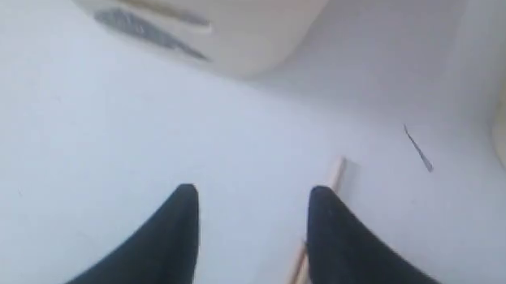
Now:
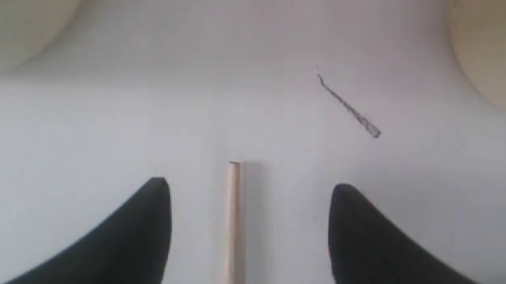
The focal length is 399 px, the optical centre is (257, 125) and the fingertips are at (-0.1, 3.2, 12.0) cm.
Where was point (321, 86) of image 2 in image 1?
[404, 131]
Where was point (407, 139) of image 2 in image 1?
[450, 178]
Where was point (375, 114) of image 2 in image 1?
[434, 157]
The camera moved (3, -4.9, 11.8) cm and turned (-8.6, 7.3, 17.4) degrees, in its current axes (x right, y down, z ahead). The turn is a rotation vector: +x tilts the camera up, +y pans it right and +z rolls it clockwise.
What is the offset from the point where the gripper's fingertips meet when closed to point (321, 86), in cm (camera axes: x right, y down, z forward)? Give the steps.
Same point in image 1: (404, 131)
Lens distortion: small
Without the rotation = (404, 131) rotated by (8.6, -7.3, -17.4) degrees = (337, 36)
Parallax in y = 36 - 86 = -50 px
Pixels from centre = 36 - 125 = -89 px
Depth = (focal length * move down - pixels from centre * move ahead) / parallax = (399 * (-4.9) - (-89) * 11.8) / (-50) = (-1955.1 - (-1050.2)) / (-50) = -904.9 / (-50) = 18.1 cm
Right of the camera = (x - centre x) * depth / focal length = (321 - 257) * 18.1 / 399 = 2.9 cm
Down from the camera = (y - centre y) * depth / focal length = (86 - 125) * 18.1 / 399 = -1.8 cm
From the fingertips = (right, down, depth) - fingertips = (2.9, -1.8, 18.1) - (-0.1, 3.2, 12.0) = (3.0, -5.0, 6.1) cm
Between the fingers? no
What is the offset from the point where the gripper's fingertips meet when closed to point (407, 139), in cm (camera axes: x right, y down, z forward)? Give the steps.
Same point in image 1: (450, 178)
Lens distortion: small
Without the rotation = (450, 178) rotated by (8.6, -7.3, -17.4) degrees = (389, 68)
Parallax in y = 68 - 139 = -71 px
Pixels from centre = 68 - 125 = -57 px
Depth = (focal length * move down - pixels from centre * move ahead) / parallax = (399 * (-4.9) - (-57) * 11.8) / (-71) = (-1955.1 - (-672.6)) / (-71) = -1282.5 / (-71) = 18.1 cm
Right of the camera = (x - centre x) * depth / focal length = (407 - 257) * 18.1 / 399 = 6.8 cm
Down from the camera = (y - centre y) * depth / focal length = (139 - 125) * 18.1 / 399 = 0.6 cm
From the fingertips = (right, down, depth) - fingertips = (6.8, 0.6, 18.1) - (-0.1, 3.2, 12.0) = (6.9, -2.6, 6.1) cm
Between the fingers? no
